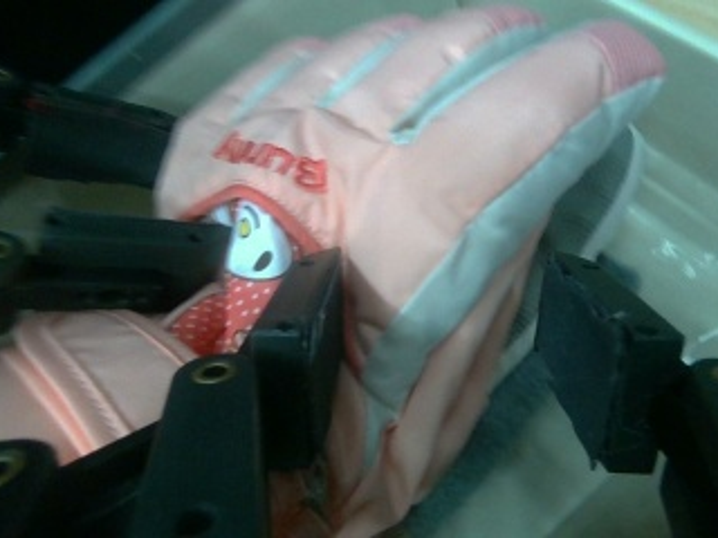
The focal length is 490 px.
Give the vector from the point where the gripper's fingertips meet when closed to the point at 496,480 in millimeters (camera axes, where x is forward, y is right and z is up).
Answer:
(46, 28, -63)

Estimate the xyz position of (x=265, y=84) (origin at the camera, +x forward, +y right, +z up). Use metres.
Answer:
(0.134, -0.025, 0.050)

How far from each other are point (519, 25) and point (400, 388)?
79 mm

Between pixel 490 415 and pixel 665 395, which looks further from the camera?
pixel 490 415

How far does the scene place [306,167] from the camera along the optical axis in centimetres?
9.8

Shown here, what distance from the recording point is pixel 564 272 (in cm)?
8.7

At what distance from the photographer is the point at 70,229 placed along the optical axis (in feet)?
0.279

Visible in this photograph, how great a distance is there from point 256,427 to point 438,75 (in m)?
0.074

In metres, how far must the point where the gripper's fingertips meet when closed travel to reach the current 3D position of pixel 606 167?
0.064

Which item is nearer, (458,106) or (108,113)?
(458,106)

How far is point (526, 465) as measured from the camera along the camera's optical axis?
0.156 metres

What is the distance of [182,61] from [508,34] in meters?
0.115

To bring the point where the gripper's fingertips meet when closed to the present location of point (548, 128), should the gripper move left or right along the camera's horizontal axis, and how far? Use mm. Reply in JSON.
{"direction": "right", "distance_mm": 17}

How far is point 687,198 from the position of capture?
16.9 cm

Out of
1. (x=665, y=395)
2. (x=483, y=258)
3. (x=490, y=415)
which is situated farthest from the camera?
(x=490, y=415)

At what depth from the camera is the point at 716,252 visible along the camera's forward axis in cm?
16.0

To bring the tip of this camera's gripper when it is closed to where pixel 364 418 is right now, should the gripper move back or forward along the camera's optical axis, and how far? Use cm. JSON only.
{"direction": "back", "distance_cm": 1.8}

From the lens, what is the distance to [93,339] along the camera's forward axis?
89mm

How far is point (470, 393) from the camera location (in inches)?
4.24

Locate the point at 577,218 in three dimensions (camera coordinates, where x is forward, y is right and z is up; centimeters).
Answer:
(13.7, 6.3, 1.5)

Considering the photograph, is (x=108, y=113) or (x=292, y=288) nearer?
(x=292, y=288)

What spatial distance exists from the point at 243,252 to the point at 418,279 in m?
0.035

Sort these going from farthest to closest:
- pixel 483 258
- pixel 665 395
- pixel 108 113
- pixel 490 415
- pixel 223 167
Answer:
pixel 490 415 → pixel 108 113 → pixel 223 167 → pixel 483 258 → pixel 665 395

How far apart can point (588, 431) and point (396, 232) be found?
0.153 feet

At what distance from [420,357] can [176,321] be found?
0.155 ft

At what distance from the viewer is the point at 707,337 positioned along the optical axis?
153 mm

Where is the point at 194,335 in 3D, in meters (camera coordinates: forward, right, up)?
(0.095, -0.031, -0.013)
